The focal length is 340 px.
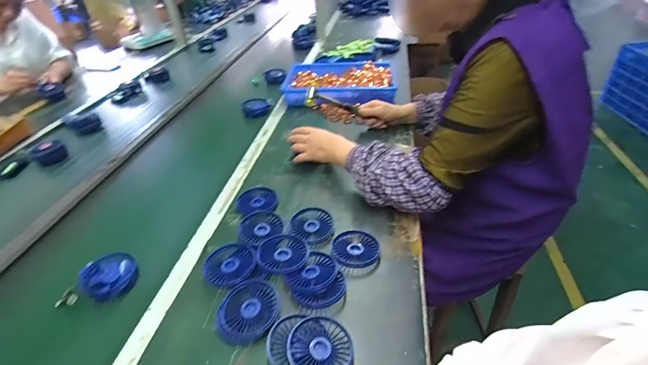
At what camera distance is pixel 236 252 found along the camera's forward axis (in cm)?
60.0

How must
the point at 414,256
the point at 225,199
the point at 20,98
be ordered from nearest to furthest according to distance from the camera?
the point at 414,256 → the point at 225,199 → the point at 20,98

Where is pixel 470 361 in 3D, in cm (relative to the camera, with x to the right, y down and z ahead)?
(15.3, 18.7, 35.9)

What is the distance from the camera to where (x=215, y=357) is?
47.8 cm

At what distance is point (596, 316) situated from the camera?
0.223 meters

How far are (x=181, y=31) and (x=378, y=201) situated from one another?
163.0 centimetres

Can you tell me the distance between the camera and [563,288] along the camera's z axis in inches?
53.78

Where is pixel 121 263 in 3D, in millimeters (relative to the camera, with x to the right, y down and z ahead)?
(-370, 149, 627)

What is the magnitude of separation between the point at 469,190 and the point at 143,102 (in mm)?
1246

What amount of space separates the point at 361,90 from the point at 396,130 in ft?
0.596

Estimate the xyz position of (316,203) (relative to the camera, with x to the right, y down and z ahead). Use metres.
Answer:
(-0.017, 0.045, 0.738)

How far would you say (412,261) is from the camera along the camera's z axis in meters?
0.601

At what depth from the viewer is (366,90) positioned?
1029 millimetres

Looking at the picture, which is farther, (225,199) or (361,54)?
(361,54)

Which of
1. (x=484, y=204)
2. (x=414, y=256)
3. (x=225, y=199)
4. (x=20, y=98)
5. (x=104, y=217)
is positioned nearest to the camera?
(x=414, y=256)

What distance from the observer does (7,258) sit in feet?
2.290

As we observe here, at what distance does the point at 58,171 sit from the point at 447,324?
4.146 feet

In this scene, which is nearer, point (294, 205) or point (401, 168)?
point (401, 168)

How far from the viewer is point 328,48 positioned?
63.40 inches

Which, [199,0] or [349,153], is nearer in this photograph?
[349,153]

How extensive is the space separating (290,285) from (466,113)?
400mm

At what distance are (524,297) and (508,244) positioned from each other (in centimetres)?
89.3

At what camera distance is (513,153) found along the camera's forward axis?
59.8 cm
